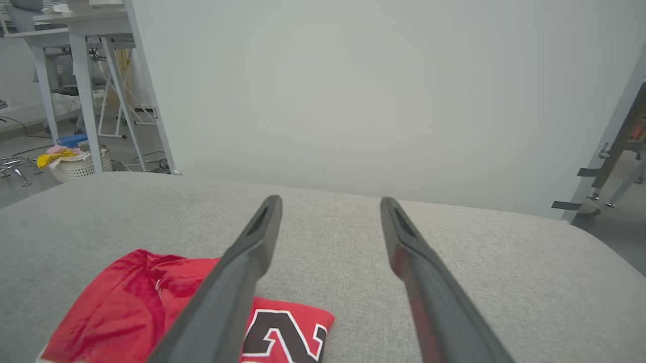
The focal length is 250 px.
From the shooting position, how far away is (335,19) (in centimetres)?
54.7

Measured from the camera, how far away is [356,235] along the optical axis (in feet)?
1.154

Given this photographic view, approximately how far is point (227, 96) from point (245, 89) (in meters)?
0.063

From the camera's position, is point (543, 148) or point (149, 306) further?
point (543, 148)

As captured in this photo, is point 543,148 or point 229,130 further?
point 229,130

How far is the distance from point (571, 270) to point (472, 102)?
1.273 feet

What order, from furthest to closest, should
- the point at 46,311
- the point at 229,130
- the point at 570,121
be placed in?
1. the point at 229,130
2. the point at 570,121
3. the point at 46,311

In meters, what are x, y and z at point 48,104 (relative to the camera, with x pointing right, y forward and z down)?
(-1.693, 1.454, -0.485)

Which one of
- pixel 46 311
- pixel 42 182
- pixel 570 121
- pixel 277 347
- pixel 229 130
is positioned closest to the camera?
pixel 277 347

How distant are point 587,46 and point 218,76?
84.0cm

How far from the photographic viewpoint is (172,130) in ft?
2.650

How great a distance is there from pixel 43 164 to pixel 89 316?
166.3 centimetres

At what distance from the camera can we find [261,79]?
653 mm

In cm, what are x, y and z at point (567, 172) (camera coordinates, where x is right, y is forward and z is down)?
(58.3, 56.1, -2.3)

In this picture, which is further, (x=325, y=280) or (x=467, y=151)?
(x=467, y=151)

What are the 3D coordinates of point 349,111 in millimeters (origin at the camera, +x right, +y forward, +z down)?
(73, 631, -180)

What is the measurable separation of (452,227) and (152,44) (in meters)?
0.885

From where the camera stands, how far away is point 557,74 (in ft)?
1.596

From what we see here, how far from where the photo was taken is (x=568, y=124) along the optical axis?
520 mm

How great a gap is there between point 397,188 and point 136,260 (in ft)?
1.987

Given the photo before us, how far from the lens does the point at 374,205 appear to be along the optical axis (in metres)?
0.448

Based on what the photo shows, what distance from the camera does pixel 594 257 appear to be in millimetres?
329

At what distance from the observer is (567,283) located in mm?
281
